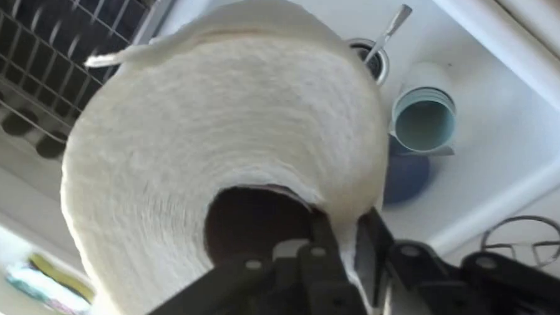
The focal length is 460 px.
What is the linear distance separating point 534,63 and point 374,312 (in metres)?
0.587

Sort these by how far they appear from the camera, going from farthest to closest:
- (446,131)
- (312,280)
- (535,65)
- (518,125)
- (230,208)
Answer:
(518,125) → (446,131) → (535,65) → (230,208) → (312,280)

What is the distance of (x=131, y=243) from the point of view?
156mm

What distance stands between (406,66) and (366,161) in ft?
2.541

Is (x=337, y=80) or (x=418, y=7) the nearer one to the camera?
(x=337, y=80)

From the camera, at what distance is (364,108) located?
0.142m

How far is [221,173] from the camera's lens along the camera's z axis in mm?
149

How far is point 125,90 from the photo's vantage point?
0.134 m

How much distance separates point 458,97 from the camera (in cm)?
87.0

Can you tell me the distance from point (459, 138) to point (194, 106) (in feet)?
2.735

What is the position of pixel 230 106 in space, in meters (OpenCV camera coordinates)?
(-0.015, -0.016, 0.140)

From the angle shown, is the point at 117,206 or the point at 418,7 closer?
the point at 117,206

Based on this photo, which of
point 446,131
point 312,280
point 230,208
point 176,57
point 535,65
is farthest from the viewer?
point 446,131

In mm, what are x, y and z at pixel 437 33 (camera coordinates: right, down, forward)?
(274, -216, 829)

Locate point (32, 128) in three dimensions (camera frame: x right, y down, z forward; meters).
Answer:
(-0.410, -0.048, 0.742)

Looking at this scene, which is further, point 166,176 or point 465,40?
point 465,40

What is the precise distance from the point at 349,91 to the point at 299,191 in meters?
0.037

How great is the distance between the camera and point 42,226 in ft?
2.312

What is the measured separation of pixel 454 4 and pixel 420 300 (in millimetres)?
582

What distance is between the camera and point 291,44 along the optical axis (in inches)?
5.24

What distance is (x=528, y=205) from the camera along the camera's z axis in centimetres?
74.5

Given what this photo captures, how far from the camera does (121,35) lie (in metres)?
0.664

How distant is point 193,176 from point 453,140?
0.826m
